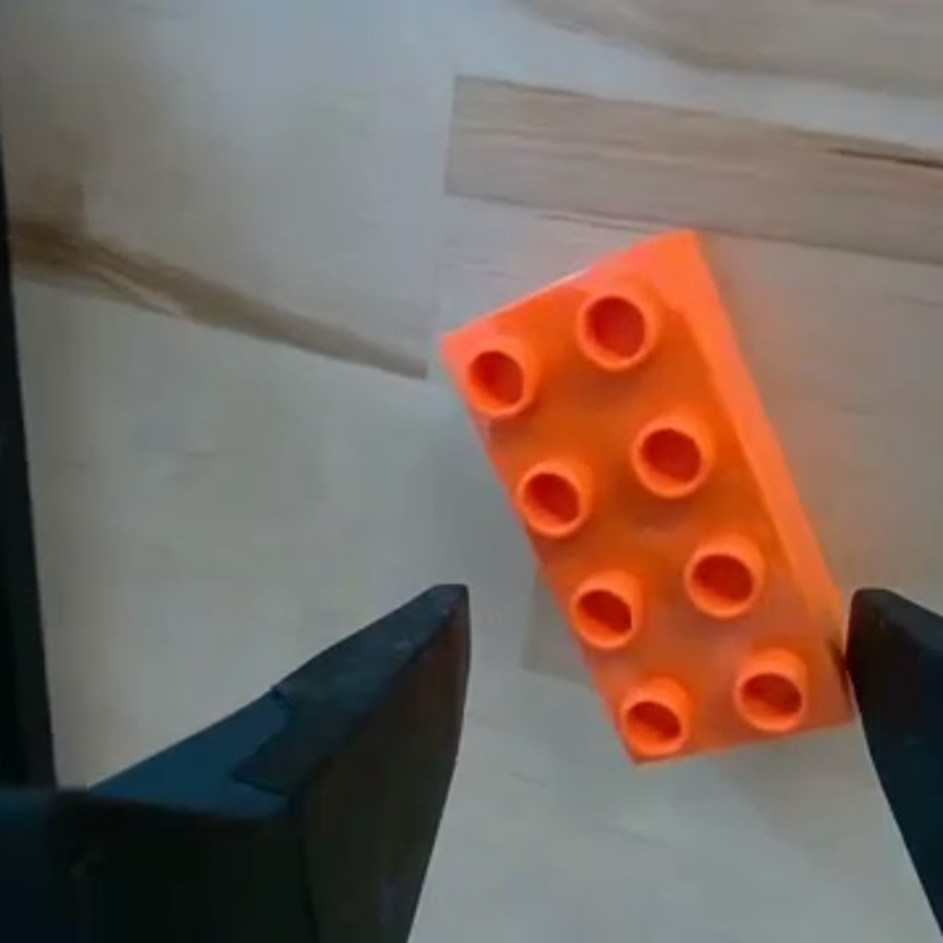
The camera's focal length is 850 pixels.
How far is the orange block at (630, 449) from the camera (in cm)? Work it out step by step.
True span ≈ 6.2 cm
Opposite edges: (563, 277), (747, 743)
Span in pixels = sqrt((747 - 563)^2 + (743 - 277)^2) = 501 px
Depth = focal length * true span / span in pixels = 850 * 6.2 / 501 = 10.5 cm
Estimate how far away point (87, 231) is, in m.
0.145
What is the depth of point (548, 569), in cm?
10.7
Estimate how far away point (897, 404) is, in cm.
11.3
